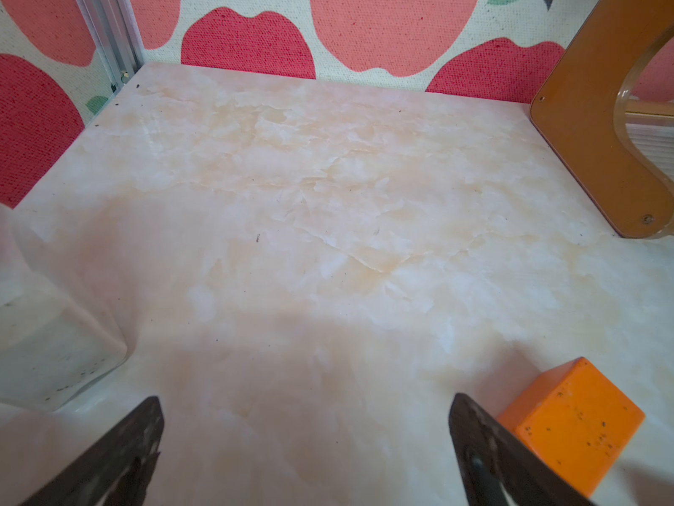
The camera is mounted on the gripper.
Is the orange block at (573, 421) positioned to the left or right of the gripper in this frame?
right
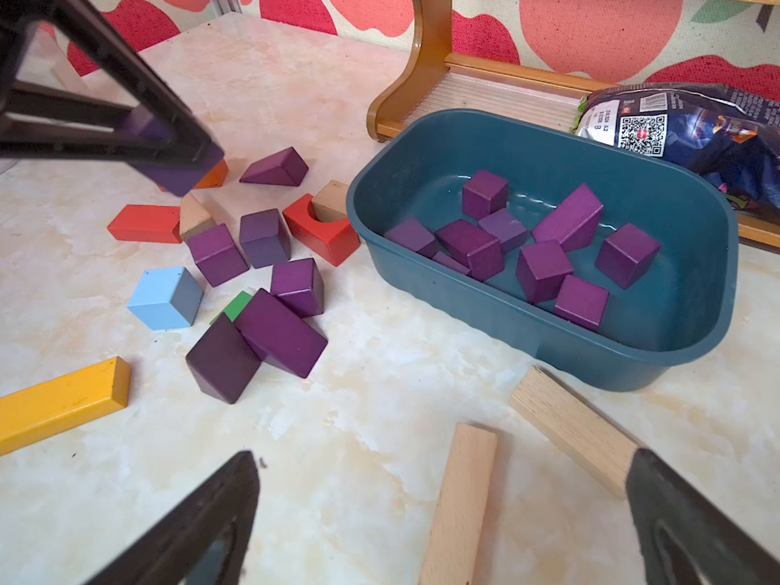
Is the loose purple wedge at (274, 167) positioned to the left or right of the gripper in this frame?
left
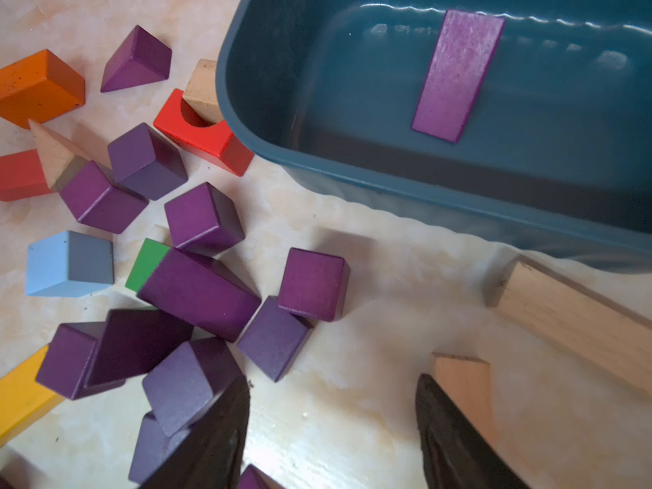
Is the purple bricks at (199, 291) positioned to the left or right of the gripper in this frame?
left
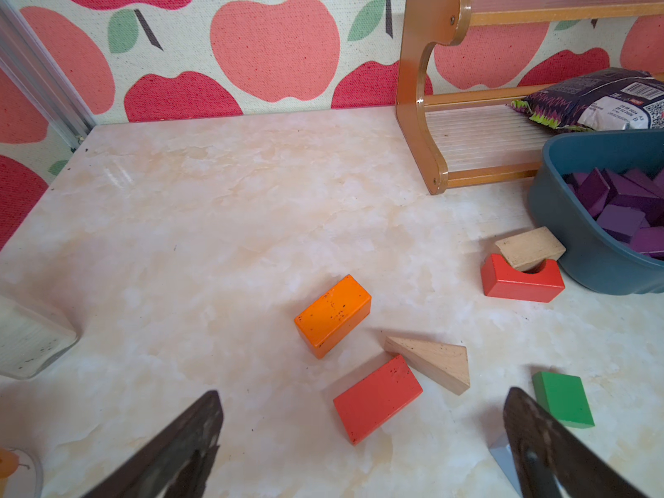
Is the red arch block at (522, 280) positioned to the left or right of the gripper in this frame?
right
